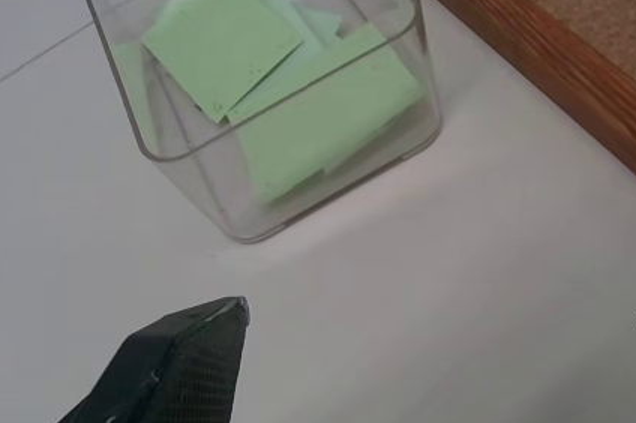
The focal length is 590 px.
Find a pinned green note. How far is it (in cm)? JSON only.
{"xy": [218, 38], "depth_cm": 25.4}
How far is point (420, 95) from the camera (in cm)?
22.2
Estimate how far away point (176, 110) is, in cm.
24.5
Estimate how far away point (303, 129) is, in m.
0.211
